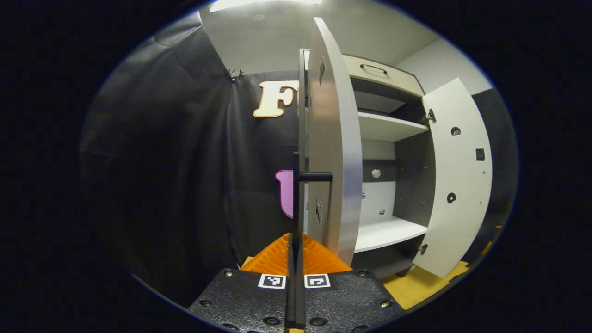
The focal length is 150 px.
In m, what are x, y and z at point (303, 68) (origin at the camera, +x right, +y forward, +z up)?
(0.025, 0.353, 0.348)

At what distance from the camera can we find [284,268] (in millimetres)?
73

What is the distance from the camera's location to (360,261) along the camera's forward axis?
0.53m

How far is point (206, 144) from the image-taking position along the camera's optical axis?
0.57m

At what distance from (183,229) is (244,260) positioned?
0.56 m

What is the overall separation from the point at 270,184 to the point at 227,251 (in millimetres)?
516

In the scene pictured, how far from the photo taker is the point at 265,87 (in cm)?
77.0

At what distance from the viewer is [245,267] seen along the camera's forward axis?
71mm

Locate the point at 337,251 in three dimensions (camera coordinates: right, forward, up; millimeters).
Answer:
(32, 94, -73)

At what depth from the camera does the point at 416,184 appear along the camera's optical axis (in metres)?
0.48

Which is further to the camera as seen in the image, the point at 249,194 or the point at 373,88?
the point at 249,194

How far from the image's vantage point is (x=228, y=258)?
2.083 feet

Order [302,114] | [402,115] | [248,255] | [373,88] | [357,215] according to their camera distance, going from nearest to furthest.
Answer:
[357,215] → [302,114] → [373,88] → [402,115] → [248,255]

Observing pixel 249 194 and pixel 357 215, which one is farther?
pixel 249 194

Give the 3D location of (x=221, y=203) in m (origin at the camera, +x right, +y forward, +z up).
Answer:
(-0.393, 0.695, -0.211)

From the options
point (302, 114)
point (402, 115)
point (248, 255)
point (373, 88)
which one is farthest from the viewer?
point (248, 255)

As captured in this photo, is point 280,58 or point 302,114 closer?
point 302,114

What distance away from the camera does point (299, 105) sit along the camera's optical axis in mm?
339

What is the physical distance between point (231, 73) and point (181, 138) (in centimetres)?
67.7

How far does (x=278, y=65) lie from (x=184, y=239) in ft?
4.21

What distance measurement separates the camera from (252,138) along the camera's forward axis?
2.495 ft

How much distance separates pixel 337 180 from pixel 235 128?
792mm

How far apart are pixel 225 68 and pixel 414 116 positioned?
40.38 inches
